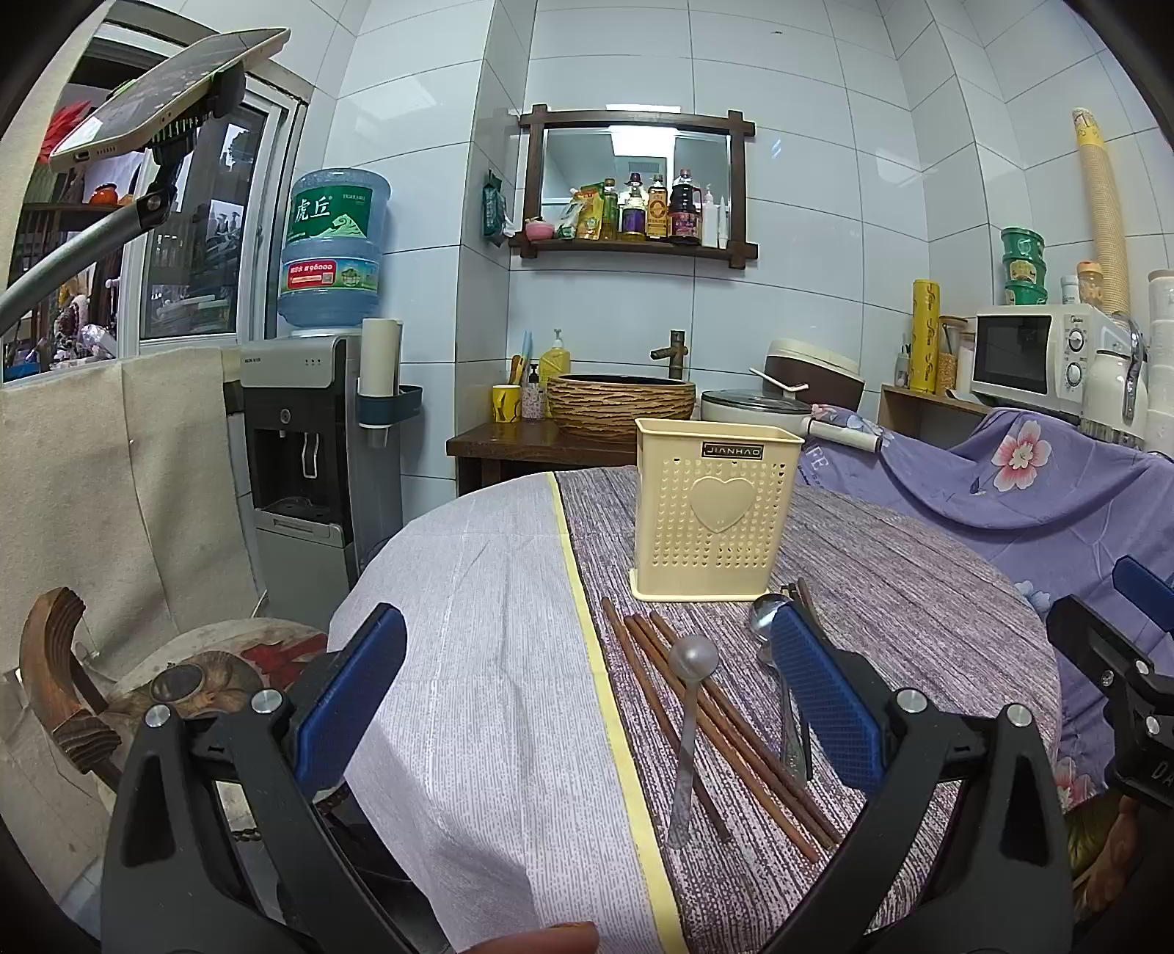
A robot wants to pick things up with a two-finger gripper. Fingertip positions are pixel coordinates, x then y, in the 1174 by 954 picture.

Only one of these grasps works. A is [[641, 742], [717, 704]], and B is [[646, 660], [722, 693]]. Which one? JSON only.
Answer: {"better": "B", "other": "slips"}

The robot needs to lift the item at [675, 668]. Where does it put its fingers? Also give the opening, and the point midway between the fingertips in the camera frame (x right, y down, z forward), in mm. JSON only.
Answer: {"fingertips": [[668, 692], [729, 659]], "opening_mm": 60, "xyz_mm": [78, 137, 282]}

